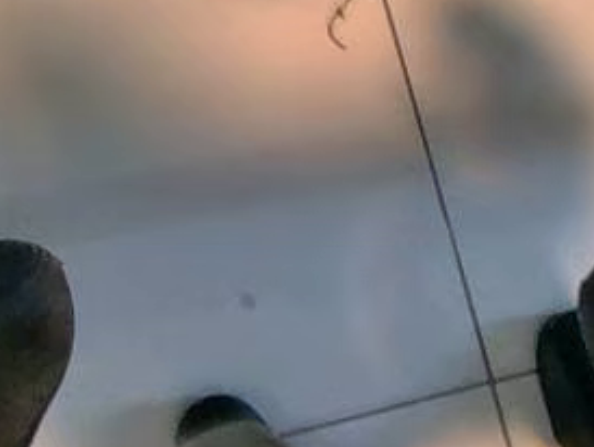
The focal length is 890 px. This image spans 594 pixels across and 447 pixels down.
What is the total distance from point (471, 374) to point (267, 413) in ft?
0.49

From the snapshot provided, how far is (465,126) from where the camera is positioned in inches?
26.52

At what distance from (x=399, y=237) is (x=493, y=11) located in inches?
7.80

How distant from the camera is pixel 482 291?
64.8cm

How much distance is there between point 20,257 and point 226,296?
1.775 feet

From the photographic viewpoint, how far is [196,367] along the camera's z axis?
621mm

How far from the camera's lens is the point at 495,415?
25.12 inches

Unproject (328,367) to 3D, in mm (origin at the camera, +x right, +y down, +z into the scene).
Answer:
(23, 103, 629)

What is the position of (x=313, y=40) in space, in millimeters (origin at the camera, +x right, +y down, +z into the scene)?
(13, -140, 678)

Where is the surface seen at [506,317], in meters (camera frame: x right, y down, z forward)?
(0.153, 0.069, 0.646)

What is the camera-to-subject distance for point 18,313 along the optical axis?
86mm

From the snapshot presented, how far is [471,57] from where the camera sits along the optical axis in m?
0.69

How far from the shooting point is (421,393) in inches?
24.83

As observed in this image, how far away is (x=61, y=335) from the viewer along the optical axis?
100 mm

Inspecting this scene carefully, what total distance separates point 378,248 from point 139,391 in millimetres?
200

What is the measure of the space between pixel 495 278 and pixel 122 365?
277 mm

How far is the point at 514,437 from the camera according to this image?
25.33 inches
